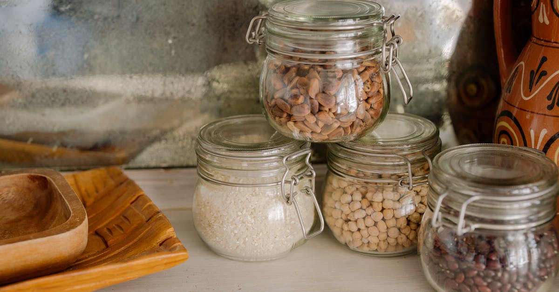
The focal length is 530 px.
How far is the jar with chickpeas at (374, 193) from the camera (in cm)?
66.3
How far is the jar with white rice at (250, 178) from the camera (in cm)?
65.8
